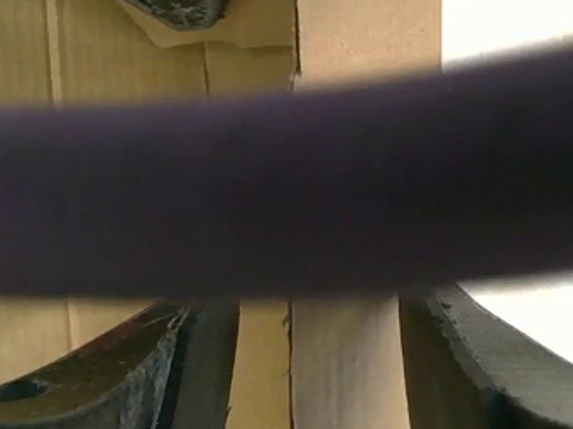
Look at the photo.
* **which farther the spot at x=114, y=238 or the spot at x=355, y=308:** The spot at x=355, y=308
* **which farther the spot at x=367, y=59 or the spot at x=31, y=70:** The spot at x=31, y=70
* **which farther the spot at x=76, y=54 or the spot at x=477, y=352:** The spot at x=76, y=54
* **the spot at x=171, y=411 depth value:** 8.4 centimetres
